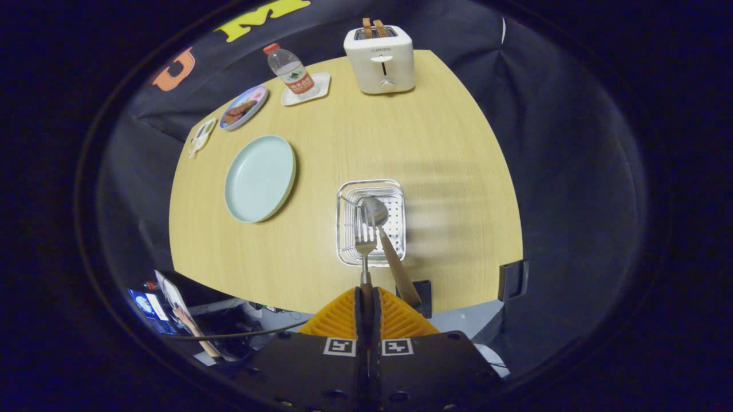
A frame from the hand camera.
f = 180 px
What's the as-the-crow-flies distance from the pale green plate @ (260, 179) to the spot at pixel (350, 74)? -> 406 millimetres
I want to know how far the spot at pixel (241, 190) is from the camera. -> 352 millimetres
The wooden table @ (446, 172) is how far from the camera? -> 301 millimetres
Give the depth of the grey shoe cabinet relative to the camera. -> I can't find the grey shoe cabinet in this picture.
